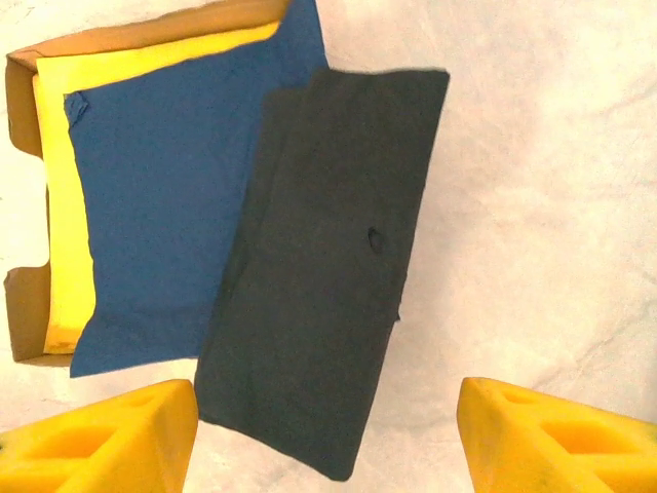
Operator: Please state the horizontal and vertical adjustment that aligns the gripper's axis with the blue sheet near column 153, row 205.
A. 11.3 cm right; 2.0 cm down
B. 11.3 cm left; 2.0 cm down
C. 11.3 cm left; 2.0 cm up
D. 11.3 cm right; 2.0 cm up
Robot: B.
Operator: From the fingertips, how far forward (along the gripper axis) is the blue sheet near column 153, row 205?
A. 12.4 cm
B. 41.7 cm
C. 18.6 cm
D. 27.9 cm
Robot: C.
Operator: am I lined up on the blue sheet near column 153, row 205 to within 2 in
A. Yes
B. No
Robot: B.
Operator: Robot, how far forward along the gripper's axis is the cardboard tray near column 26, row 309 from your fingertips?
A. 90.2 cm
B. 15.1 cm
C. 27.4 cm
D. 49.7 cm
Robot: B.
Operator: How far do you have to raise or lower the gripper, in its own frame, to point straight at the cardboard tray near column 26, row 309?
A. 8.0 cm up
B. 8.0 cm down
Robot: B.
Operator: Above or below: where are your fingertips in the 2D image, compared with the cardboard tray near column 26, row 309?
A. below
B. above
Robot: A.
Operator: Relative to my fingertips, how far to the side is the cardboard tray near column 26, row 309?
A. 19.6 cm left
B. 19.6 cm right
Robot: A.
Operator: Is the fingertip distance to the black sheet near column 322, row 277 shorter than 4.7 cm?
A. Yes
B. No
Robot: B.
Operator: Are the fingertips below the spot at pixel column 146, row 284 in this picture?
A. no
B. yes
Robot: B.
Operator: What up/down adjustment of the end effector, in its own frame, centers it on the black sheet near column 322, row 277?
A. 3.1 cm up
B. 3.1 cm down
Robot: B.
